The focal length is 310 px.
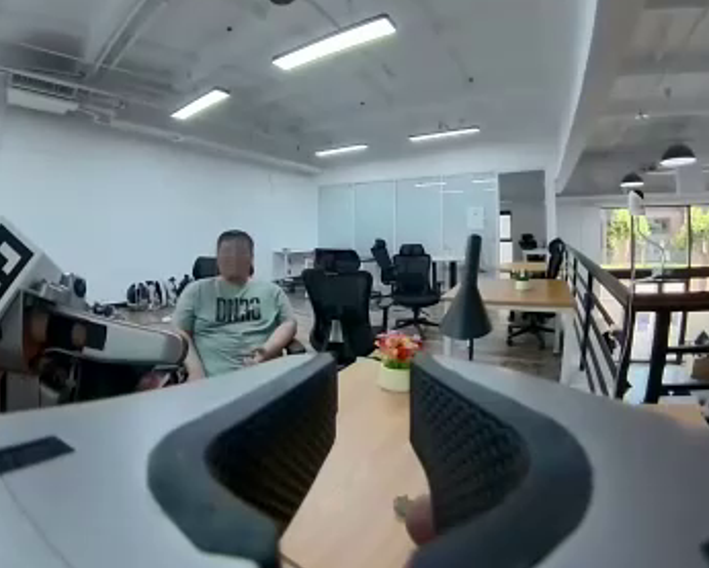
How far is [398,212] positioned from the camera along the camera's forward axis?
18.441 ft

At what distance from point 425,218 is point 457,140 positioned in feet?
5.239

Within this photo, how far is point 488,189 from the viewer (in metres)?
5.008

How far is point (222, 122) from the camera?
15.672ft

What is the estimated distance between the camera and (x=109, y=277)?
4.112 m

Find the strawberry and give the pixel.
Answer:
[416,517]

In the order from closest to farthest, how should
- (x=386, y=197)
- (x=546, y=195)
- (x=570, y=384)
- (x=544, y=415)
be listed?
(x=544, y=415), (x=570, y=384), (x=546, y=195), (x=386, y=197)

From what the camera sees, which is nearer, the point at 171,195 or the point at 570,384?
the point at 570,384

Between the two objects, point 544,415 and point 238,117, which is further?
point 238,117

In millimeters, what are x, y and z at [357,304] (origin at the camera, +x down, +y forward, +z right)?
(143, 2156, 21)

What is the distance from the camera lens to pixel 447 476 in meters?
0.090

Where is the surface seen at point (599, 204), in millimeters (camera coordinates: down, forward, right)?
(-1335, 4836, 4787)

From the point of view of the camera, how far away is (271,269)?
622.7cm

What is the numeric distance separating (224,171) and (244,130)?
0.884m

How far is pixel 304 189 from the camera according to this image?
6.147 m

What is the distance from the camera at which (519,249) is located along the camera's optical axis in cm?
519.5

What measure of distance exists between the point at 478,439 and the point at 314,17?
373.9 centimetres

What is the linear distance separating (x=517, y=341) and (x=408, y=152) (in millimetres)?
3923
